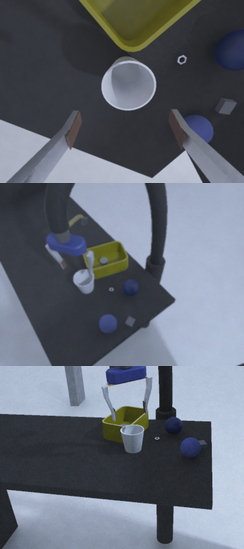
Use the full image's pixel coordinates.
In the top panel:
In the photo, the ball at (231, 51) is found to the right of the gripper.
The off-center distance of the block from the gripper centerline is 22.7 centimetres right.
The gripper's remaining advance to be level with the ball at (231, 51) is 8.8 centimetres.
